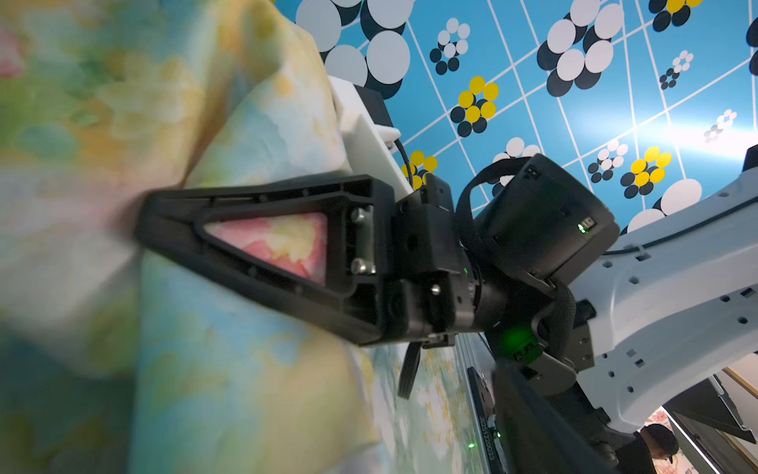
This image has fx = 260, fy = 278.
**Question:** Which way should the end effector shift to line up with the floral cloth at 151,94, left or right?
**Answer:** Left.

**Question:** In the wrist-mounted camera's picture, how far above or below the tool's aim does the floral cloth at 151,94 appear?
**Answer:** 8.4 cm up.

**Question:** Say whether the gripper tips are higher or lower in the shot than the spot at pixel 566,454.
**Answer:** Higher.

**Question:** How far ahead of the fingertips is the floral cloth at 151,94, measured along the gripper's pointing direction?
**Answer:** 2.1 cm.

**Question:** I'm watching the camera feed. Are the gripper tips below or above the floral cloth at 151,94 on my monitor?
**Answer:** Below.

